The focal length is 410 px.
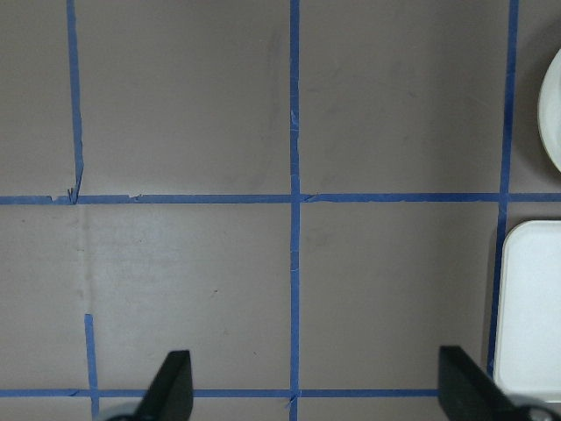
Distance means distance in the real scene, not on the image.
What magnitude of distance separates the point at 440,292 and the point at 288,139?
25.1 centimetres

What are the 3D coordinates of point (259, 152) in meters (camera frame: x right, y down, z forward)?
(-0.026, -0.066, 0.458)

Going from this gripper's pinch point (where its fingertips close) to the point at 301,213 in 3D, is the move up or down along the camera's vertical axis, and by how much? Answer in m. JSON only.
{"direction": "up", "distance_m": 0.054}

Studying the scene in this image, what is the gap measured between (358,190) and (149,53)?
27.6 centimetres

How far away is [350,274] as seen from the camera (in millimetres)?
477

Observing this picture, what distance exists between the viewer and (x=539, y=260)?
18.53 inches

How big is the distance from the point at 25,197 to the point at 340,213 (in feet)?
1.185

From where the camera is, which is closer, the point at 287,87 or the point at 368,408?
the point at 287,87

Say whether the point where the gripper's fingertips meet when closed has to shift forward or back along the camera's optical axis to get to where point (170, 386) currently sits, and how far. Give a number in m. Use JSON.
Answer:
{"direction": "back", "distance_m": 0.039}

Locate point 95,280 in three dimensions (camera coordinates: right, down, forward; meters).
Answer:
(-0.219, 0.082, 0.479)

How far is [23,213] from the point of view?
0.469m

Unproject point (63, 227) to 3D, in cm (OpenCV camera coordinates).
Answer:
(-25.3, 2.0, 47.1)

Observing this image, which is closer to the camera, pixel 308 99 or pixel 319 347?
pixel 308 99

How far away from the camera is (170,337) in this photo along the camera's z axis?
488mm

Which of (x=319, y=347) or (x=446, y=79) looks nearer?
(x=446, y=79)

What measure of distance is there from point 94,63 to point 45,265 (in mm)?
239

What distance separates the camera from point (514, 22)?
1.437 ft

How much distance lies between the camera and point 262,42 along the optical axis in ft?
1.451

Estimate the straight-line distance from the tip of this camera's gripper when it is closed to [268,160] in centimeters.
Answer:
32.2

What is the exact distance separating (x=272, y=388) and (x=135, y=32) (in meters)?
0.439

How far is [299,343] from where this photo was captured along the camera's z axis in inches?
19.23

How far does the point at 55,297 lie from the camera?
0.482m

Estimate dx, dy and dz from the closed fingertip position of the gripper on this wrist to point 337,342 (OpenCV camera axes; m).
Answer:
(0.054, 0.100, 0.328)

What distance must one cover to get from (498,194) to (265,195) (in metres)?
0.265

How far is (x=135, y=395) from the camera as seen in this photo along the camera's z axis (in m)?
0.499
